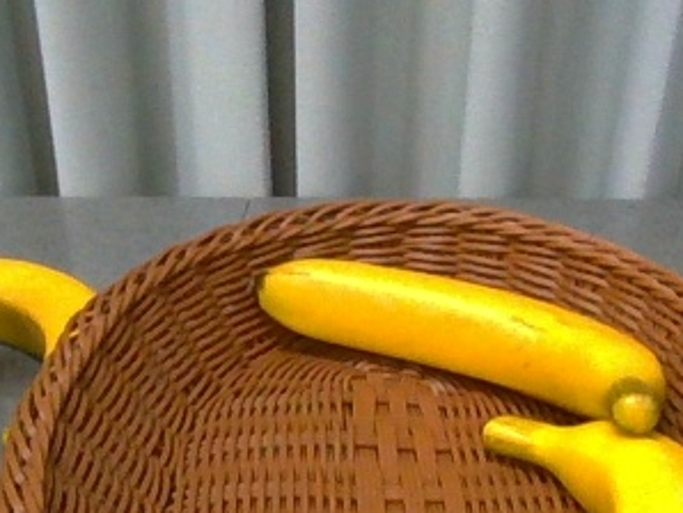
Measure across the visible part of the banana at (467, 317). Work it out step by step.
True size ≈ 3.6 cm
Edge pixels: (452, 369), (477, 286)
Size in the image = √((477 − 452)² + (369 − 286)²) = 87 px
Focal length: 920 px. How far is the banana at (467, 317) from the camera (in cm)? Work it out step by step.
Depth = focal length × true size ÷ size in the image = 920 × 3.6 ÷ 87 = 38.1 cm
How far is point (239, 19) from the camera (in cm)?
58.9
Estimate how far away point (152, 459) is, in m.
0.341
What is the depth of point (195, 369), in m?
0.390
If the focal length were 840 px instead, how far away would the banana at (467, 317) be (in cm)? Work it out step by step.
Depth = focal length × true size ÷ size in the image = 840 × 3.6 ÷ 87 = 34.8 cm
